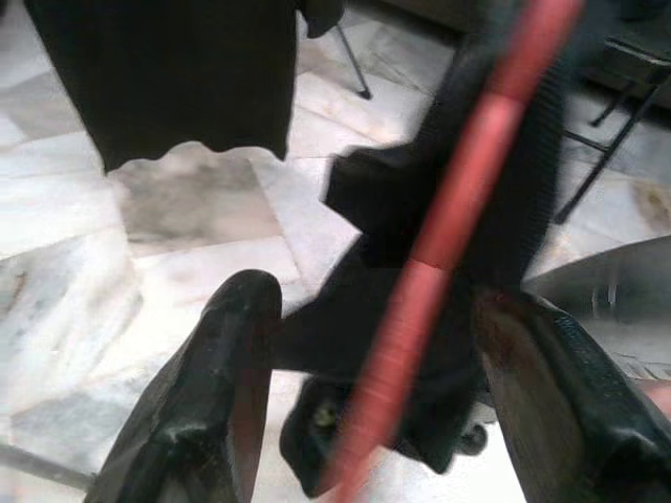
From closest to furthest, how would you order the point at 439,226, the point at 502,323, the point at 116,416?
1. the point at 502,323
2. the point at 439,226
3. the point at 116,416

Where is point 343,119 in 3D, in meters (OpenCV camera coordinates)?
(0.007, -0.365, 1.157)

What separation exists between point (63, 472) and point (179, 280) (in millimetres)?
375

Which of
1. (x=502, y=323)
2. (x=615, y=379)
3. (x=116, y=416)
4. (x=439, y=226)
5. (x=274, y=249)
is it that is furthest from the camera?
(x=274, y=249)

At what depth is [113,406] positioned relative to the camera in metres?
0.752

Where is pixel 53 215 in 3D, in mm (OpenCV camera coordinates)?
(-633, -85, 931)

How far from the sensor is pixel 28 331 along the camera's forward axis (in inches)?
31.69

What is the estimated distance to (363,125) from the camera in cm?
115.8

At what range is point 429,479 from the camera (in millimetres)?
735

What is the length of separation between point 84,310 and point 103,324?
0.051 m

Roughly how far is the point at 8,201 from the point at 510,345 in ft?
3.804

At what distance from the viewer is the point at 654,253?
294mm

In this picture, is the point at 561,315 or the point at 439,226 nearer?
the point at 561,315

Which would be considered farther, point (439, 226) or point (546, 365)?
point (439, 226)

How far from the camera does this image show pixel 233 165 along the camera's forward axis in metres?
1.038

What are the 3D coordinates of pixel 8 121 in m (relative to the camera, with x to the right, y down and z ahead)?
(-0.835, -0.335, 1.060)

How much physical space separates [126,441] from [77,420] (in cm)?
84.4

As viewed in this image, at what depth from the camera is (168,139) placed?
81.4 centimetres

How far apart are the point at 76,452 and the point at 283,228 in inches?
22.05

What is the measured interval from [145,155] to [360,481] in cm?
85.1

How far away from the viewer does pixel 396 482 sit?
2.387 feet

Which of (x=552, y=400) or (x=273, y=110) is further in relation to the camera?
(x=273, y=110)

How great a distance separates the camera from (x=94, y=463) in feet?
2.312
